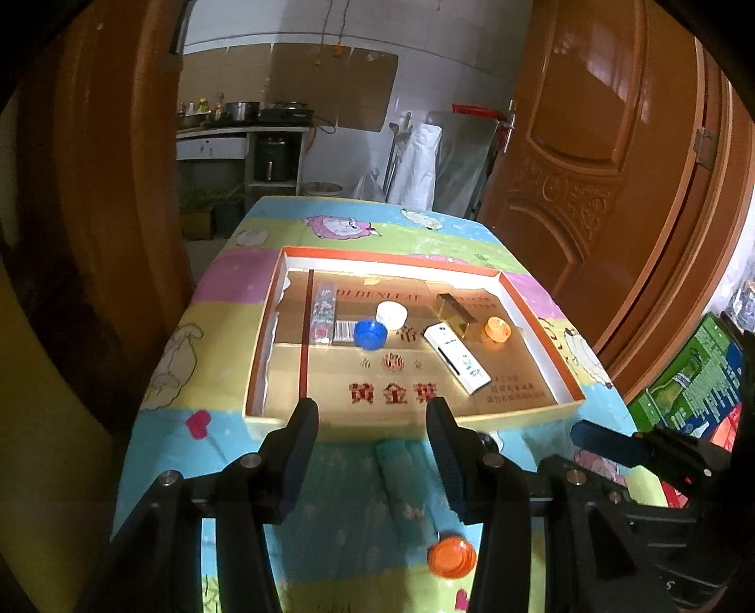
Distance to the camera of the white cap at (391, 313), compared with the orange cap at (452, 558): farther.
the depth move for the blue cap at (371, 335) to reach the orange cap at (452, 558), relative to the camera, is closer
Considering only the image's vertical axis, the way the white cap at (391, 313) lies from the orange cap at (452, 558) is up.
